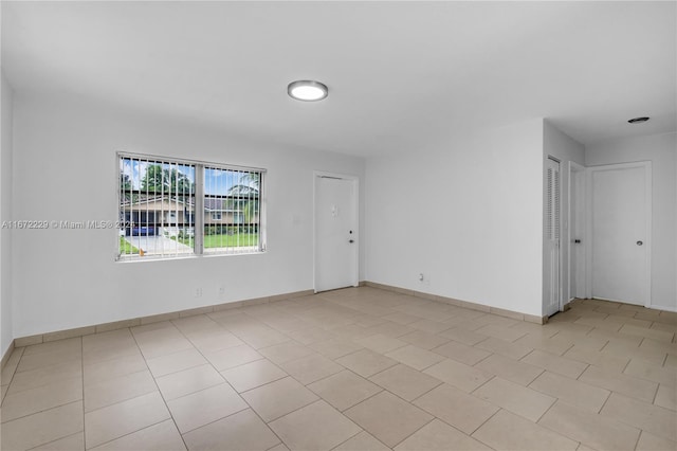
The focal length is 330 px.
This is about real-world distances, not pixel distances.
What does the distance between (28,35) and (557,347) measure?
16.5ft

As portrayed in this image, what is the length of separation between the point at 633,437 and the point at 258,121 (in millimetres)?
4233

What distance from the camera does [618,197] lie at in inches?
196

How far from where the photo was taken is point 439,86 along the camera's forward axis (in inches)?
118

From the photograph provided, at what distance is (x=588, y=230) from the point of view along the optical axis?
207 inches

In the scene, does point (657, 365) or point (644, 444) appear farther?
point (657, 365)

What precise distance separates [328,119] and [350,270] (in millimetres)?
3156

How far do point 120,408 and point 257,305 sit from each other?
8.65 ft

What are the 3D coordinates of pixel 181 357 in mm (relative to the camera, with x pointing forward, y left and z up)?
(2986, 1438, -1206)

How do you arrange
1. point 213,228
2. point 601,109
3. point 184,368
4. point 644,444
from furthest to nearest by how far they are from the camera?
point 213,228, point 601,109, point 184,368, point 644,444

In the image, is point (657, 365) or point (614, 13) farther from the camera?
point (657, 365)

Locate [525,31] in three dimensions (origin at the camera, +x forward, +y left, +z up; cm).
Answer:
(215, -123, 128)

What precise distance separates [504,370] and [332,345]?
1.55m

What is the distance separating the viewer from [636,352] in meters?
3.12

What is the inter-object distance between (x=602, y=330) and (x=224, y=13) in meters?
4.79

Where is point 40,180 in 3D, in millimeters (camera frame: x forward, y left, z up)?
(3307, 3019, 456)

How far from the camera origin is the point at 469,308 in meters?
4.67

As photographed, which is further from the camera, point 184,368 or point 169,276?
point 169,276

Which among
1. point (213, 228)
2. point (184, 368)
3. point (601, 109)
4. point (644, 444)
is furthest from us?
point (213, 228)

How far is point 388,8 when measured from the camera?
6.32ft

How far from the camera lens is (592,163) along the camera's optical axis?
5176 millimetres

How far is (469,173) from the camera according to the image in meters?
4.73

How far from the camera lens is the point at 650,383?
8.21 feet
